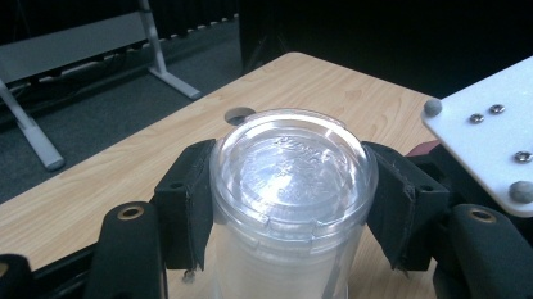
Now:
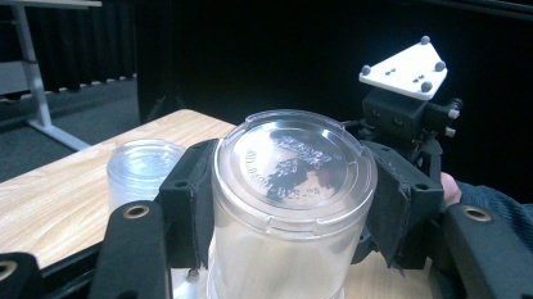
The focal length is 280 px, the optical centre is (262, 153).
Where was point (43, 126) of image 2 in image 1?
[160, 73]
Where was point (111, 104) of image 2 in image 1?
[215, 48]
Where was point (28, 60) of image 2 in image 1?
[144, 9]
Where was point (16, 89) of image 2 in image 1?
[136, 39]
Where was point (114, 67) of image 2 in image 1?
[217, 8]
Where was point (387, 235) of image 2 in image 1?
on the gripper
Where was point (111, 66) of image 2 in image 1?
[214, 7]
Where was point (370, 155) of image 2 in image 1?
moved
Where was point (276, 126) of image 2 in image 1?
moved
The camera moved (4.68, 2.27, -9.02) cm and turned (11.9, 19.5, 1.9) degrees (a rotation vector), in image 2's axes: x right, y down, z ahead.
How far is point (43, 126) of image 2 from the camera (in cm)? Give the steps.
Same point in image 1: (160, 73)
Lens distortion: small
Corrected for the turn = (160, 73) rotated by (-11.9, -19.5, -1.9) degrees = (36, 129)
Parallax in x = 36 - 43 = -7 px, too small to triangulate
Depth by eye ≈ 151.6 cm
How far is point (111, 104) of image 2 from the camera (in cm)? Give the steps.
Same point in image 1: (215, 48)
Lens distortion: small
Corrected for the turn = (215, 48) rotated by (-11.9, -19.5, -1.9) degrees = (110, 105)
Parallax in x = 110 - 111 = -1 px, too small to triangulate
Depth by eye ≈ 200.4 cm
